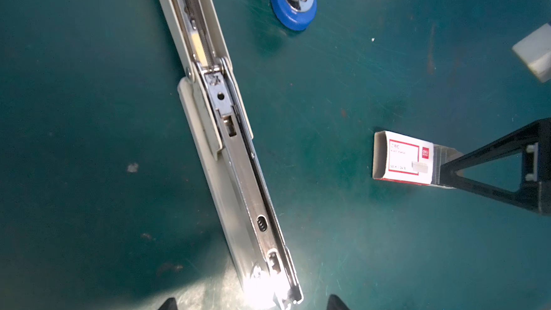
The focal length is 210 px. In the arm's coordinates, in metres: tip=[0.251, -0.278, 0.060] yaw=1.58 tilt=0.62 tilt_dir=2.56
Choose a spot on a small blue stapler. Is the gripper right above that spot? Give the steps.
Small blue stapler: at (294, 6)
Where the gripper would land: (221, 267)
Error right in the image ≈ 0.051 m
Error up in the image ≈ 0.174 m
Image right, in the arm's axes = (cos(yaw), sin(yaw)) = (cos(1.58), sin(1.58)) = (-0.009, 1.000)
Image up, in the arm's axes = (-sin(yaw), cos(yaw)) = (-1.000, -0.009)
Move = error right × image right + error up × image up = 0.051 × (-0.009, 1.000) + 0.174 × (-1.000, -0.009) = (-0.174, 0.049) m
Target = tip + move = (0.251, -0.278) + (-0.174, 0.049) = (0.077, -0.229) m
Distance to move = √((-0.174)² + 0.049²) = 0.181 m
Lined up (within 0.02 m)? 0.181 ≥ 0.02, so no
